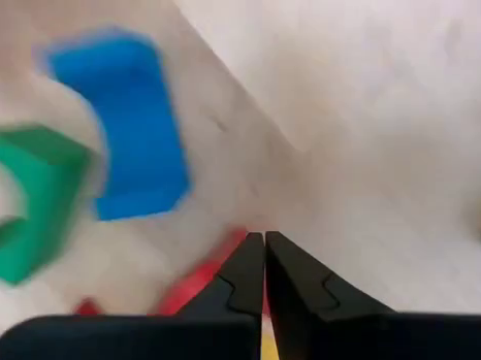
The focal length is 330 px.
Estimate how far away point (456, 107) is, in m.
0.12
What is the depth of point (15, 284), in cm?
14.3
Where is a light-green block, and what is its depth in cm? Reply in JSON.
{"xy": [46, 160], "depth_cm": 12.7}
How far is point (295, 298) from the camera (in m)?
0.07
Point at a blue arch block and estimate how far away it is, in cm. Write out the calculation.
Pixel: (106, 66)
Opposite edges: (95, 36), (153, 213)
Size in the image = √((153 - 95)² + (213 - 36)²) = 186 px
Physical size ≈ 6.3 cm
Depth = focal length · physical size / size in the image = 330 · 6.3 / 186 = 11.2 cm
